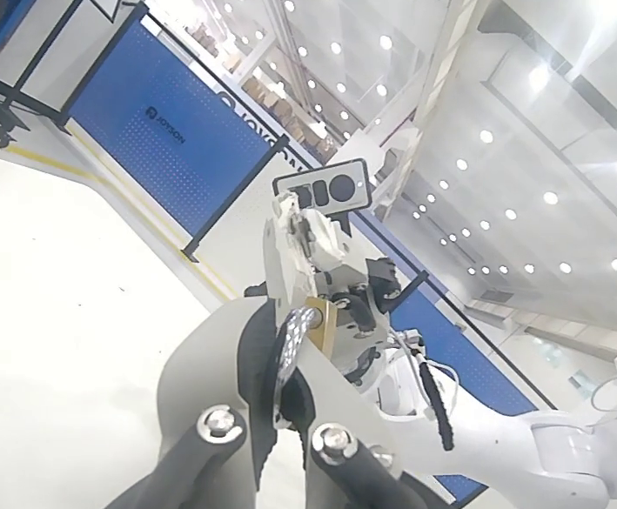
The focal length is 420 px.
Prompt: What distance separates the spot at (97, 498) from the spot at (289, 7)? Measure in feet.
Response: 23.9 feet

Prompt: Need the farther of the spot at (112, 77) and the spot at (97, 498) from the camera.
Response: The spot at (112, 77)

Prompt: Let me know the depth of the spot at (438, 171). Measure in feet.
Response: 22.4 feet

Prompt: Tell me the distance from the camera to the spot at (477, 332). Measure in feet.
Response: 10.0 feet

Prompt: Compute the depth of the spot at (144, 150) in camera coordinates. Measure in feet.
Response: 11.1 feet

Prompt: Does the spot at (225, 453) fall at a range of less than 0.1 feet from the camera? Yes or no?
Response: No

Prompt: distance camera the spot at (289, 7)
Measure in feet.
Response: 21.5 feet

